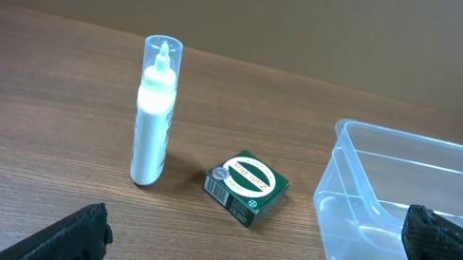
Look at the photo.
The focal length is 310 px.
the small green box near (245,185)_width (millimeters): 66
